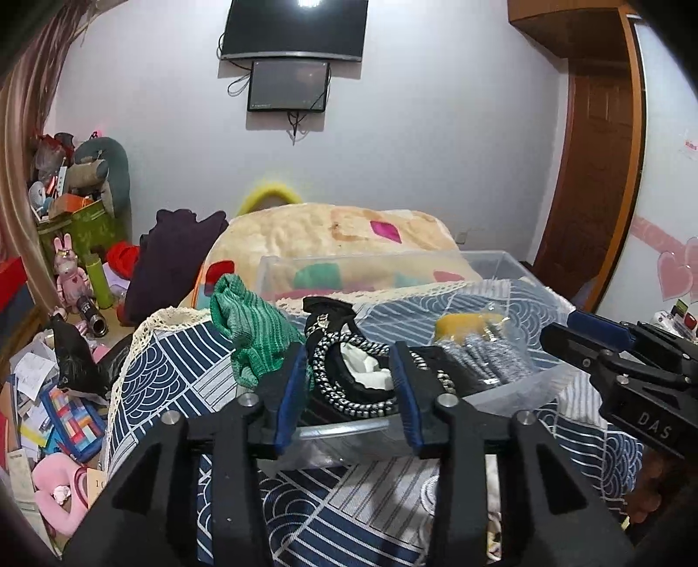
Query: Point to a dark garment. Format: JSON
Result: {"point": [174, 257]}
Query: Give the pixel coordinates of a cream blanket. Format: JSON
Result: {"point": [327, 235]}
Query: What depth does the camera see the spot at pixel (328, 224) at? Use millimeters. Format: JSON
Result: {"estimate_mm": 701}
